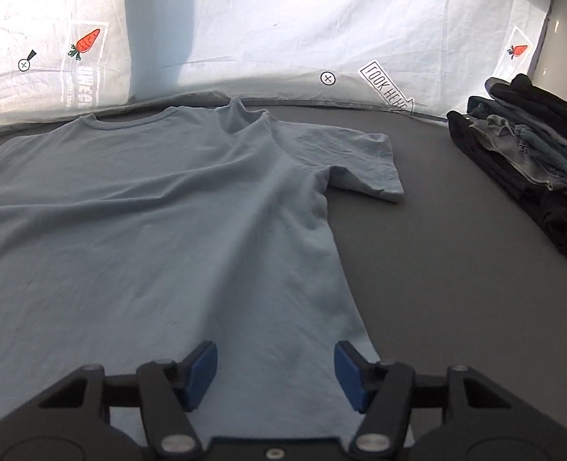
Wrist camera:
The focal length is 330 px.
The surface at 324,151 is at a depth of 17.6 in.
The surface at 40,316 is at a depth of 8.2 in.
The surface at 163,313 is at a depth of 8.7 in.
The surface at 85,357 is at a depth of 7.4 in.
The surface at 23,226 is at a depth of 10.8 in.
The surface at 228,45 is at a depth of 20.1 in.
